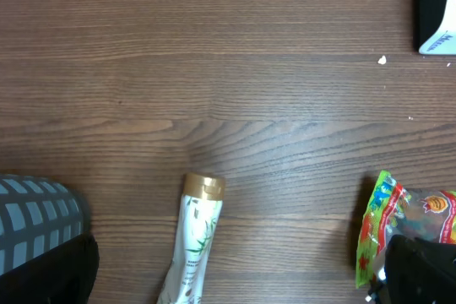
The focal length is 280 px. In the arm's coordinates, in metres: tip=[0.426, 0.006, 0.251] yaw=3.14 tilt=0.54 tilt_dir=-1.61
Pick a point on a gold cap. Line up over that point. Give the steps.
Gold cap: at (204, 185)
Spot straight below the gripper: (233, 195)
Error right in the image ≈ -0.032 m
Error up in the image ≈ 0.015 m
Image right, in the arm's axes = (cos(yaw), sin(yaw)) = (cos(3.14), sin(3.14)) = (-1.000, 0.002)
Image up, in the arm's axes = (-sin(yaw), cos(yaw)) = (-0.002, -1.000)
Move = error right · image right + error up · image up = -0.032 · (-1.000, 0.002) + 0.015 · (-0.002, -1.000) = (0.032, -0.015) m
Target = tip + move = (0.426, 0.006) + (0.032, -0.015) = (0.458, -0.009) m
Distance to move = √(0.032² + (-0.015)²) = 0.035 m
Lined up to begin with (within 0.02 m)? 0.035 ≥ 0.02, so no
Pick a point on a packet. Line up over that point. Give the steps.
Packet: at (441, 216)
Spot straight below the gripper: (233, 195)
Error right in the image ≈ 0.233 m
Error up in the image ≈ -0.018 m
Image right, in the arm's axes = (cos(yaw), sin(yaw)) = (cos(3.14), sin(3.14)) = (-1.000, 0.002)
Image up, in the arm's axes = (-sin(yaw), cos(yaw)) = (-0.002, -1.000)
Move = error right · image right + error up · image up = 0.233 · (-1.000, 0.002) + (-0.018) · (-0.002, -1.000) = (-0.233, 0.018) m
Target = tip + move = (0.426, 0.006) + (-0.233, 0.018) = (0.193, 0.024) m
Distance to move = √((-0.233)² + 0.018²) = 0.234 m
Lined up to begin with (within 0.02 m)? 0.234 ≥ 0.02, so no
